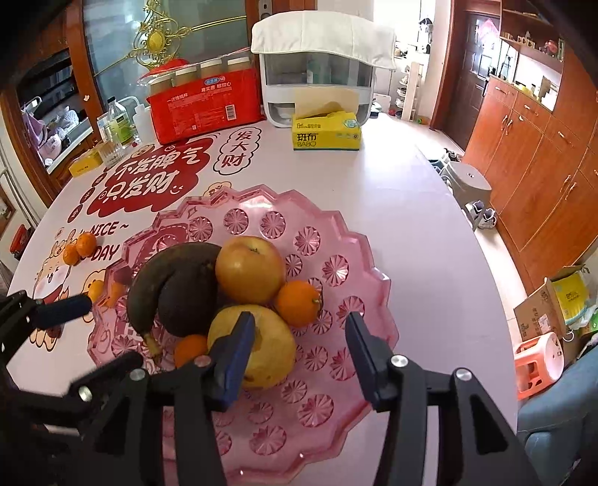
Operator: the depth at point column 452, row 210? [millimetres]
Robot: 319 mm
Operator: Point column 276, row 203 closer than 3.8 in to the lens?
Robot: no
